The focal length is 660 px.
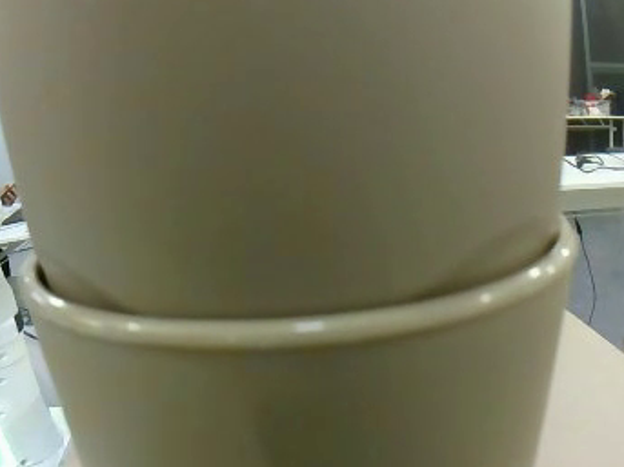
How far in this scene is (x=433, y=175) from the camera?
66 millimetres

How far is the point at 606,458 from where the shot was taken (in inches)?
19.16

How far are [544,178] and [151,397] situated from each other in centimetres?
5.3

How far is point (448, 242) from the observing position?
69 mm

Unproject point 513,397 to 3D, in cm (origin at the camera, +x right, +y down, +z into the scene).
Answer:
(2.6, 2.0, 7.8)

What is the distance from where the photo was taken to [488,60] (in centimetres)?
6.6

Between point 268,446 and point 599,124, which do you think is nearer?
point 268,446

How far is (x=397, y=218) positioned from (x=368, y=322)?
1.2cm

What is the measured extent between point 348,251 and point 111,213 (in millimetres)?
25

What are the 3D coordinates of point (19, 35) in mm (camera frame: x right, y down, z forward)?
(-32, -23, 66)

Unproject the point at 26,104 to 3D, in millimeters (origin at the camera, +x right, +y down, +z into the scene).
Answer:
(-32, -16, 69)

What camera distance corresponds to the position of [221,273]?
67 mm

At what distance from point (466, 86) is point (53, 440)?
908 millimetres

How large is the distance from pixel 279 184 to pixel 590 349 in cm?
72.0

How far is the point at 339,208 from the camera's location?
6.5cm

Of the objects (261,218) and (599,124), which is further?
(599,124)

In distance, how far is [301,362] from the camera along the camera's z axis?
7.0 cm

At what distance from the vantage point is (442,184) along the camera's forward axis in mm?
67

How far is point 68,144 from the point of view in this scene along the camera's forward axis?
67 mm

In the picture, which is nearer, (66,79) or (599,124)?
(66,79)
